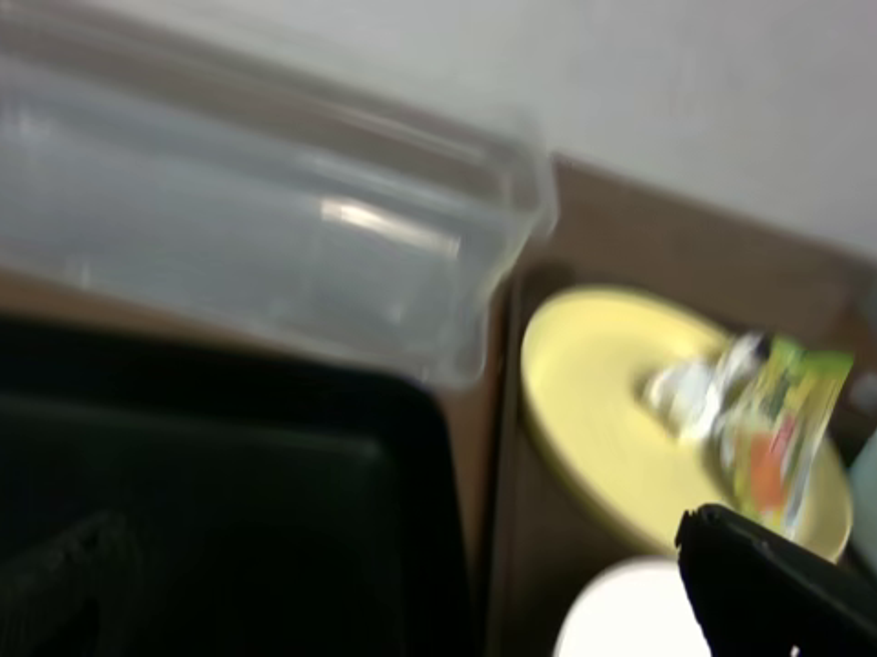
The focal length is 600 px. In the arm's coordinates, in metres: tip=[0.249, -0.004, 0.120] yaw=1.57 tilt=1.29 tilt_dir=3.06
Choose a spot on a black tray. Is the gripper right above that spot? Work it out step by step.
Black tray: at (121, 495)
Spot straight below the gripper: below the image
Offset right in the image ≈ -0.068 m
Offset up in the image ≈ 0.071 m
Image right, in the arm's axes = (cos(yaw), sin(yaw)) = (cos(1.57), sin(1.57)) = (0.001, 1.000)
Image up, in the arm's axes = (-sin(yaw), cos(yaw)) = (-1.000, 0.001)
Move = offset right × image right + offset up × image up = -0.068 × (0.001, 1.000) + 0.071 × (-1.000, 0.001) = (-0.071, -0.068) m
Goal = tip + move = (0.249, -0.004) + (-0.071, -0.068) = (0.178, -0.072) m
Distance to move = √((-0.071)² + (-0.068)²) = 0.098 m
Lined up (within 0.02 m)? 0.098 ≥ 0.02, so no
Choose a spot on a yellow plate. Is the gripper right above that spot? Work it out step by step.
Yellow plate: at (609, 334)
Spot straight below the gripper: below the image
Offset right in the image ≈ 0.170 m
Offset up in the image ≈ 0.223 m
Image right, in the arm's axes = (cos(yaw), sin(yaw)) = (cos(1.57), sin(1.57)) = (0.001, 1.000)
Image up, in the arm's axes = (-sin(yaw), cos(yaw)) = (-1.000, 0.001)
Move = offset right × image right + offset up × image up = 0.170 × (0.001, 1.000) + 0.223 × (-1.000, 0.001) = (-0.223, 0.170) m
Goal = tip + move = (0.249, -0.004) + (-0.223, 0.170) = (0.026, 0.166) m
Distance to move = √((-0.223)² + 0.170²) = 0.280 m
Lined up (within 0.02 m)? 0.280 ≥ 0.02, so no
